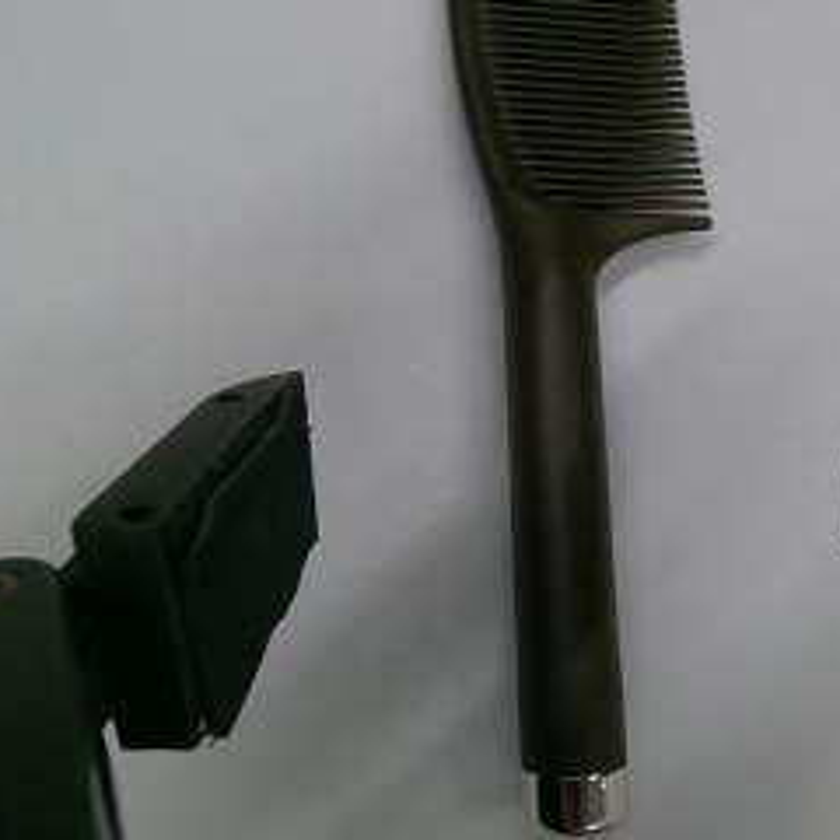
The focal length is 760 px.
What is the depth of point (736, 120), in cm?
17.0
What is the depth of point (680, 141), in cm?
16.5
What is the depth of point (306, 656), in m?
0.144
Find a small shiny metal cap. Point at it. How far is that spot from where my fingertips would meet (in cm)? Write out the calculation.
Where the fingertips would meet: at (604, 463), depth ≈ 11.2 cm
Small shiny metal cap: at (575, 803), depth ≈ 12.9 cm
Ahead = object depth - fingertip depth = 12.9 - 11.2 = 1.7 cm
Right of the fingertips ≈ -0.3 cm
Down from the fingertips ≈ 5.9 cm
Straight-line distance = √(ahead² + right² + down²) = √(1.7² + (-0.3)² + 5.9²) = 6.1 cm
